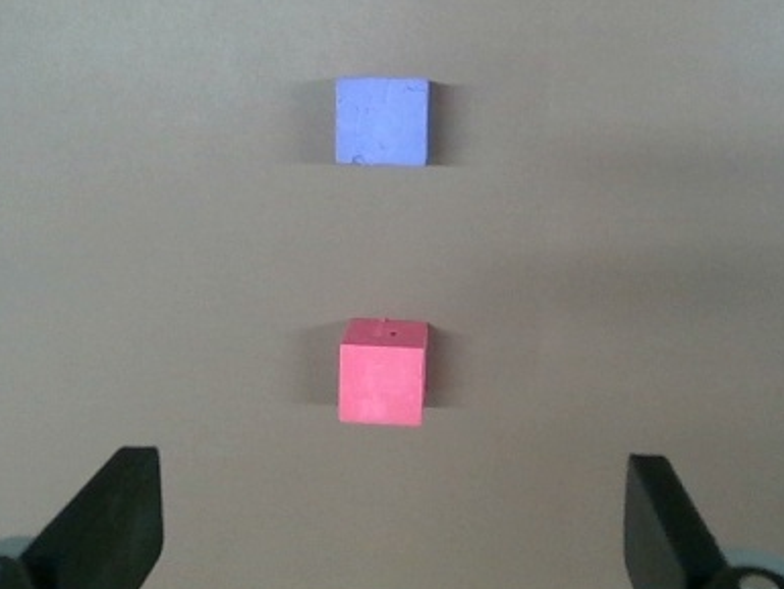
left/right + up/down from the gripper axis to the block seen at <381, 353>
left 3.5 centimetres, then down 8.2 centimetres
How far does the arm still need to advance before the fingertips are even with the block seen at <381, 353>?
roughly 39.3 centimetres
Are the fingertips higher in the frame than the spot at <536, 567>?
yes
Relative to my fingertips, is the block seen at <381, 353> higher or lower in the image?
higher
